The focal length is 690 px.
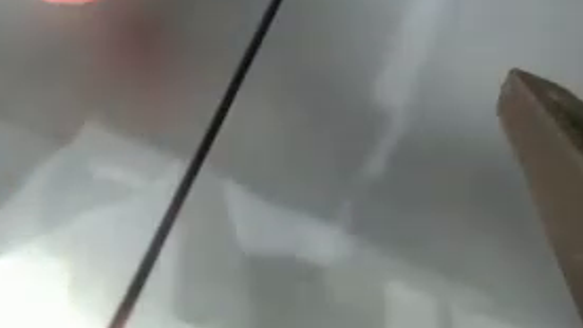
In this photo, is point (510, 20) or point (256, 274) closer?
point (256, 274)

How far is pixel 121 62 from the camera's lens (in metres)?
0.31

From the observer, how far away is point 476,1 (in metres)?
0.34

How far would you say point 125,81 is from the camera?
0.30 m

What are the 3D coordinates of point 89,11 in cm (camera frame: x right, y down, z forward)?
(-9.6, -7.3, 31.7)

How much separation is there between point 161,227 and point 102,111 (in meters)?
0.06

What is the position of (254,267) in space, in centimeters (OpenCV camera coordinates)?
(-1.6, 4.0, 27.8)

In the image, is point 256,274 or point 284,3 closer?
point 256,274

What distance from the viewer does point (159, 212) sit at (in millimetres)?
284

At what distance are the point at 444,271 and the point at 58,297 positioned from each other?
0.15m

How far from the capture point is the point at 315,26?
32.6cm

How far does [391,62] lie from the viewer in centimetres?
32.1

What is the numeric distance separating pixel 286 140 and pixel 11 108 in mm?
123

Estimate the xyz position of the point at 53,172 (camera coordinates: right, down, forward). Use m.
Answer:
(-0.101, 0.004, 0.286)

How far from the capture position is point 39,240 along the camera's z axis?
0.900ft

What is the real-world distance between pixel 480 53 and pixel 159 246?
0.17 metres

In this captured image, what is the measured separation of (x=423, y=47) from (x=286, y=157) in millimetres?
85

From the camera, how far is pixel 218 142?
0.977ft

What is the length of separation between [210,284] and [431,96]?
128mm

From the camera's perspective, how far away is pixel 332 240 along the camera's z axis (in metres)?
0.29
